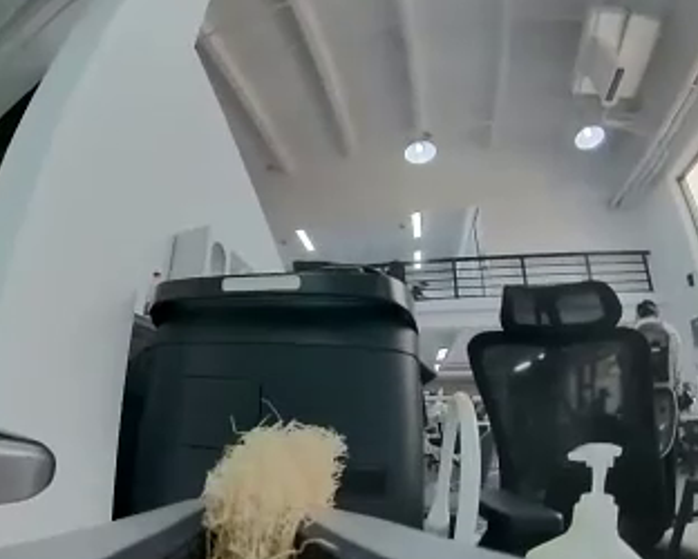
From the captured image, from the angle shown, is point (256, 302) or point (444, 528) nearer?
point (444, 528)

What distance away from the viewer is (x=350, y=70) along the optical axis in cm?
450.0

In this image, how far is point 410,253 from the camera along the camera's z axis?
619.8 cm

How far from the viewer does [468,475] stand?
24.4 cm

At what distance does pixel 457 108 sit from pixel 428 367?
536.9 cm

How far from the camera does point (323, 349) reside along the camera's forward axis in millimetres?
542

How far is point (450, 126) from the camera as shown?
5.332m

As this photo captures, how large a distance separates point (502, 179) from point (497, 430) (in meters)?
5.705

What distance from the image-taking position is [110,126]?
1.577ft

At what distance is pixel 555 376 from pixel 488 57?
4.831 meters

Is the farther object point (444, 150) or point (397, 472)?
point (444, 150)

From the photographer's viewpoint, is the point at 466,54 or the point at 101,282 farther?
the point at 466,54

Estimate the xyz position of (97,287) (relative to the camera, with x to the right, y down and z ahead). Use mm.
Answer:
(-382, 1, 426)

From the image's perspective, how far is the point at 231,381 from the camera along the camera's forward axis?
517 mm

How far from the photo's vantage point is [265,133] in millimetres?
5395

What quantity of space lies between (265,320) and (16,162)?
511 millimetres

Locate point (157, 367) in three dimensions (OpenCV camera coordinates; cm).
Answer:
(-35.5, 16.2, 54.8)

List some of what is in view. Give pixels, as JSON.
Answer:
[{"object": "scrubber", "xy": [265, 488]}]
